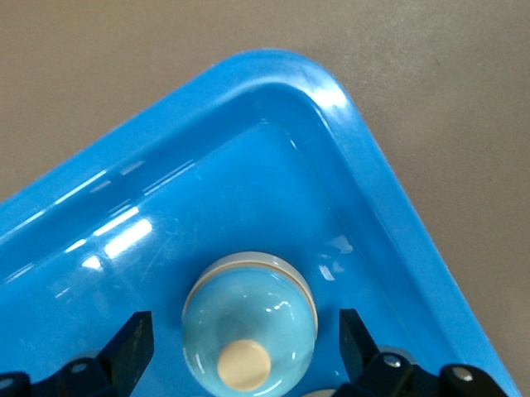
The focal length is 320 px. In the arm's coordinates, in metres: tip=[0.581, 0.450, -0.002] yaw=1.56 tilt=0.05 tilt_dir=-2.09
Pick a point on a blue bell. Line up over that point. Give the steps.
Blue bell: pixel (248, 318)
Going straight down, the gripper lands at: (245, 316)
Error right in the picture ≈ 0.006 m
Error up in the picture ≈ 0.017 m
Picture right, in the arm's axes = (cos(yaw), sin(yaw)) = (cos(1.56), sin(1.56)) = (0.011, 1.000)
Picture up, in the arm's axes = (-sin(yaw), cos(yaw)) = (-1.000, 0.011)
Move = error right · picture right + error up · picture up = 0.006 · (0.011, 1.000) + 0.017 · (-1.000, 0.011) = (-0.017, 0.006) m
Goal = tip + move = (0.581, 0.450) + (-0.017, 0.006) = (0.564, 0.456) m
Distance to move = √((-0.017)² + 0.006²) = 0.018 m
Lined up before the move (within 0.02 m)? 0.018 < 0.02, so yes
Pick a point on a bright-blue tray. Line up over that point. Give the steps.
Bright-blue tray: pixel (397, 223)
Going straight down, the gripper lands at: (245, 316)
Error right in the picture ≈ 0.064 m
Error up in the picture ≈ 0.053 m
Picture right, in the arm's axes = (cos(yaw), sin(yaw)) = (cos(1.56), sin(1.56)) = (0.011, 1.000)
Picture up, in the arm's axes = (-sin(yaw), cos(yaw)) = (-1.000, 0.011)
Move = error right · picture right + error up · picture up = 0.064 · (0.011, 1.000) + 0.053 · (-1.000, 0.011) = (-0.052, 0.065) m
Goal = tip + move = (0.581, 0.450) + (-0.052, 0.065) = (0.529, 0.515) m
Distance to move = √((-0.052)² + 0.065²) = 0.083 m
Lined up before the move (within 0.02 m)? 0.083 ≥ 0.02, so no
